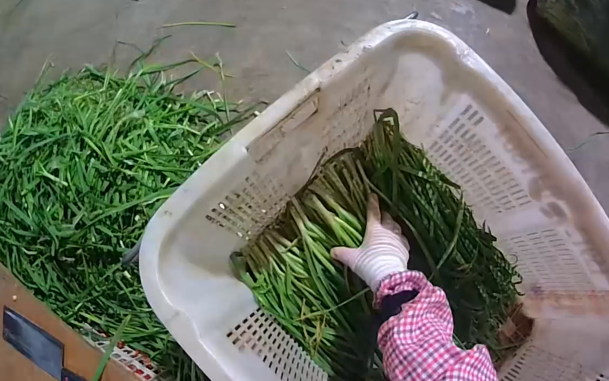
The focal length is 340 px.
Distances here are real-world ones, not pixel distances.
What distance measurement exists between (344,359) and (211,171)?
0.447 meters

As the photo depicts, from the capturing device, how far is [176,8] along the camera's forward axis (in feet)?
2.733

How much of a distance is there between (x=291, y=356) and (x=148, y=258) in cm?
30.9

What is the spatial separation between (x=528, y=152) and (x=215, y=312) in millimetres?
440

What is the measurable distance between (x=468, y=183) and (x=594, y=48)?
0.709 metres

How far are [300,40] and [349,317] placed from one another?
63.9 centimetres

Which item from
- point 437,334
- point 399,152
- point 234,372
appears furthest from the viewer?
point 399,152

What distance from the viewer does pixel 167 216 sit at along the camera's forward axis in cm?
32.4

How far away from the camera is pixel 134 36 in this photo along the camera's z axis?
0.828 meters

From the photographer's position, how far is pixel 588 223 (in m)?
0.325

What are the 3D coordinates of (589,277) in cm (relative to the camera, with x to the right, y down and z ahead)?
(45.7, 13.4, 37.7)

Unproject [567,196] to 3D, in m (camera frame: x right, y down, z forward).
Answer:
(0.341, 0.005, 0.336)

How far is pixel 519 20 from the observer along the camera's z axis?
795 mm

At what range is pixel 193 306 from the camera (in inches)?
13.23

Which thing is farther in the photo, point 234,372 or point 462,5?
point 462,5

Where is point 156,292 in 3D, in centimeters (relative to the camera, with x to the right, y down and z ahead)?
(-14.9, 10.4, 30.6)

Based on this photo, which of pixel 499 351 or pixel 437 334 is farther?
pixel 499 351

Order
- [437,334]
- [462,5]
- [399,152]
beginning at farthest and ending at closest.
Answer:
[462,5] → [399,152] → [437,334]

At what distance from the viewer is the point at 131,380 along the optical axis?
0.351m

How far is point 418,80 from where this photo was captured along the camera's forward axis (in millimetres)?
449

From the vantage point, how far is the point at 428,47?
14.54 inches

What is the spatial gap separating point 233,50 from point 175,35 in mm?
197
